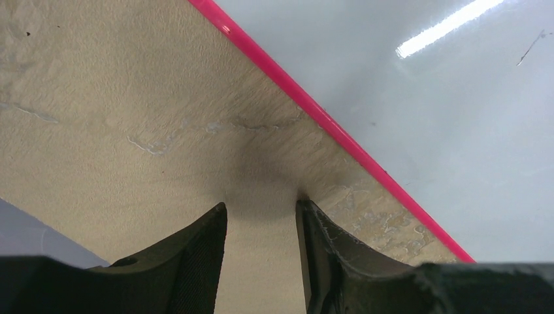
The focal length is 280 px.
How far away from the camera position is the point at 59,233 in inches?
7.05

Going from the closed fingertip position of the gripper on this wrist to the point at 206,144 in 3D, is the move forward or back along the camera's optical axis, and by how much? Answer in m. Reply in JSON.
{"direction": "back", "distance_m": 0.022}

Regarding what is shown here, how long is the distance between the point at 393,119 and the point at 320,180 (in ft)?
0.143

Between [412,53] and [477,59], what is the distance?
2.3 cm

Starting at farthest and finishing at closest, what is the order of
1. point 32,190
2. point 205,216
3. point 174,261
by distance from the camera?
point 32,190 → point 205,216 → point 174,261

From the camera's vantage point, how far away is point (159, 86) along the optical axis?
0.363 ft

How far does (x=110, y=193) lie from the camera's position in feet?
0.495

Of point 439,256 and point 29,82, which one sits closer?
point 29,82

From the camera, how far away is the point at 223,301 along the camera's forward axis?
0.729 feet

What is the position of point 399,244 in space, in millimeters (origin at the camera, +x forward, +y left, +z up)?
(163, -69, -50)

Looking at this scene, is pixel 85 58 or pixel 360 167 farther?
pixel 360 167

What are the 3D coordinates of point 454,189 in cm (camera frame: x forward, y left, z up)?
(13.4, -8.3, -1.4)

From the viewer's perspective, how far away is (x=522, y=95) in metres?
0.103

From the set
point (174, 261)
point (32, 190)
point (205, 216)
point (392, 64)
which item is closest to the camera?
point (174, 261)

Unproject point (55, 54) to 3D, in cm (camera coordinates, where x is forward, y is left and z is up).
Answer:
(10.5, 8.6, 4.0)

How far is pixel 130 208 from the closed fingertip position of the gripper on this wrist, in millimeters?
77

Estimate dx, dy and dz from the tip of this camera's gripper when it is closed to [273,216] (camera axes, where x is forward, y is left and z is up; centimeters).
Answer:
(0.5, -0.4, -0.7)

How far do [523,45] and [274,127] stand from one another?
91 millimetres

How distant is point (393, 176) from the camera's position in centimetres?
13.2

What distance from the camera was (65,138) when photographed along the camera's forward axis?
13.0 cm

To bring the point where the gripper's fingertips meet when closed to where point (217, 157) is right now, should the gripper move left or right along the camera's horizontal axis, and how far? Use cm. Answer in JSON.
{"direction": "left", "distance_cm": 2.2}

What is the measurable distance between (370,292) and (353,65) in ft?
0.256

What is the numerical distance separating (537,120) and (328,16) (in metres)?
0.092

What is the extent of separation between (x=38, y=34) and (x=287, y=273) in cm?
17.7

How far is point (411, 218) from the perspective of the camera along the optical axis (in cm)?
14.9

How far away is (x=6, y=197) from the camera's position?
0.158m
